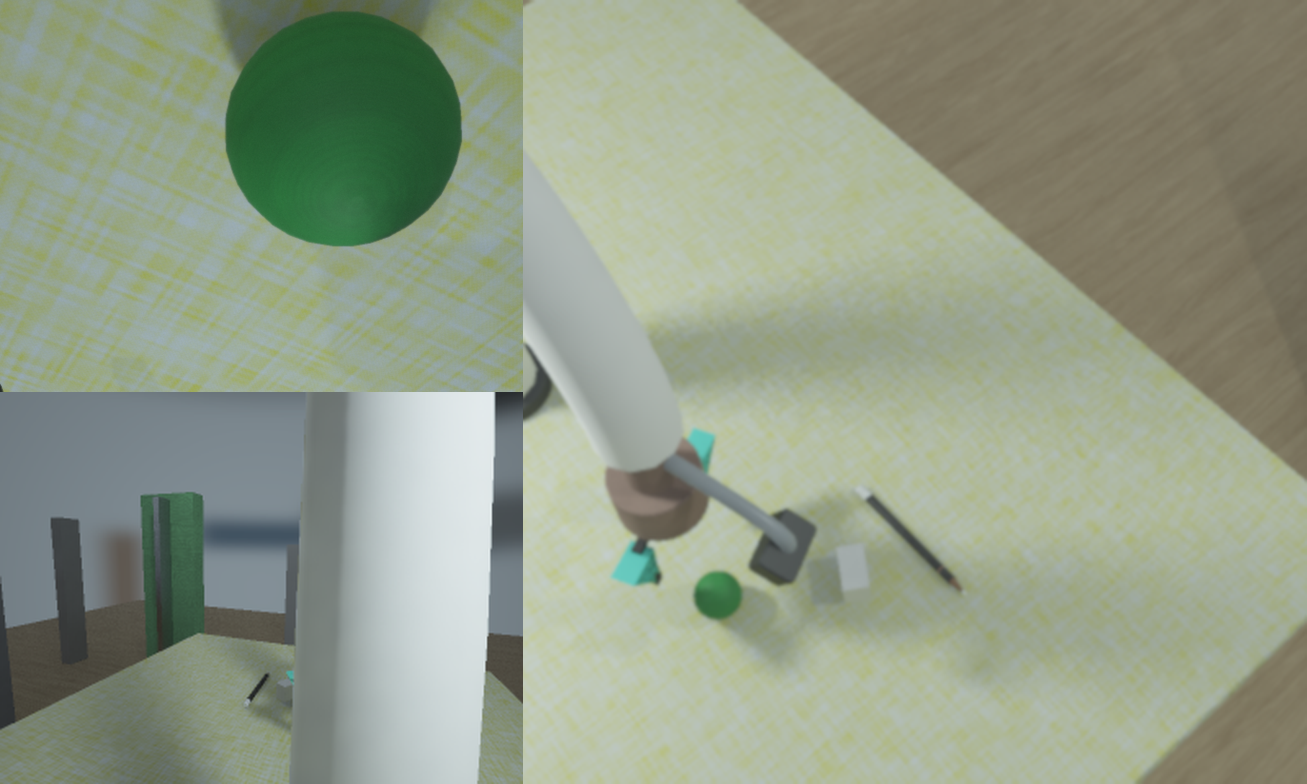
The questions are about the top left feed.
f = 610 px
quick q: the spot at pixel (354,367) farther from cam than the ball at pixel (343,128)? yes
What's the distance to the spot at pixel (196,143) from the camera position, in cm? approximately 14.1 cm
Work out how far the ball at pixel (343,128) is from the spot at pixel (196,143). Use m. approximately 0.054 m
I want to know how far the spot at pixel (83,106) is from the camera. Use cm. approximately 13.4 cm
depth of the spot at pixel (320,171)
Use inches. approximately 3.8 in
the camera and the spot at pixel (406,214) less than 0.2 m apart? yes
